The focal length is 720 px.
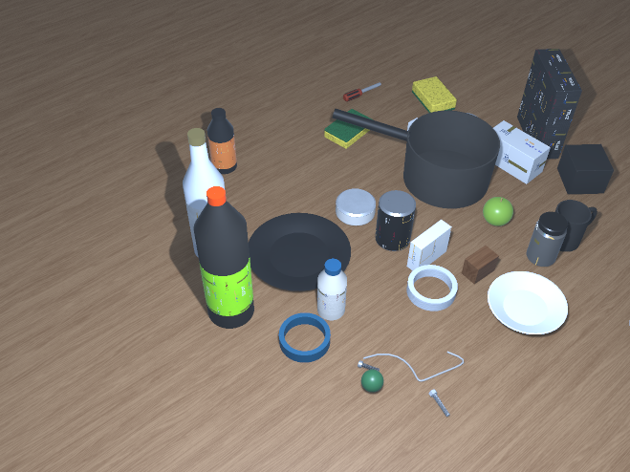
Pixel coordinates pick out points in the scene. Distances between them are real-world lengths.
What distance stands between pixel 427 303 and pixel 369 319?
0.379 feet

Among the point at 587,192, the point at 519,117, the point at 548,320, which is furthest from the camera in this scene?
the point at 519,117

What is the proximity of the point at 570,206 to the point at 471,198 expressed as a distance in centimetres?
20.5

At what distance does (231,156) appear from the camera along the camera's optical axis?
160.7 centimetres

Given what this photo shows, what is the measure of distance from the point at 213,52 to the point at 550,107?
904 millimetres

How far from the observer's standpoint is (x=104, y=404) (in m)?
1.24

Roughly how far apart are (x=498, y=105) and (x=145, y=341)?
3.468 ft

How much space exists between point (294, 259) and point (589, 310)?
0.59 metres

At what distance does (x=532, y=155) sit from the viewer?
1.58m

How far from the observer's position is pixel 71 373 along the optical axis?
128.0 centimetres

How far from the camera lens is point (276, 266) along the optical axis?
4.745 feet

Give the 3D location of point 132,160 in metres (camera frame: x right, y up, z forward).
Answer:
(-0.418, 0.174, 1.662)

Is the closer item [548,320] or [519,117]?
[548,320]

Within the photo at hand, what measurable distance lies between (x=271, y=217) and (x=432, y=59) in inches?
28.55

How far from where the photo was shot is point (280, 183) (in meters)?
1.61

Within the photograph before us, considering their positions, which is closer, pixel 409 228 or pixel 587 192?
pixel 409 228

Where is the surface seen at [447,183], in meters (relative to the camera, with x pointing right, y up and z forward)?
(0.280, 0.110, 1.511)

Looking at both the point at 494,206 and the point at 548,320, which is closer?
the point at 548,320

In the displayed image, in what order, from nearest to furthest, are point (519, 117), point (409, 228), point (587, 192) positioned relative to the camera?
1. point (409, 228)
2. point (587, 192)
3. point (519, 117)

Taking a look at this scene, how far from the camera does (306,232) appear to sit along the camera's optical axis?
1.51 metres

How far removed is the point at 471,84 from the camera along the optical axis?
73.83 inches

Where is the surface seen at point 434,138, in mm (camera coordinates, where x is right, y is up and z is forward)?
(277, 227, 1664)

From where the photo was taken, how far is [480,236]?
4.960 feet
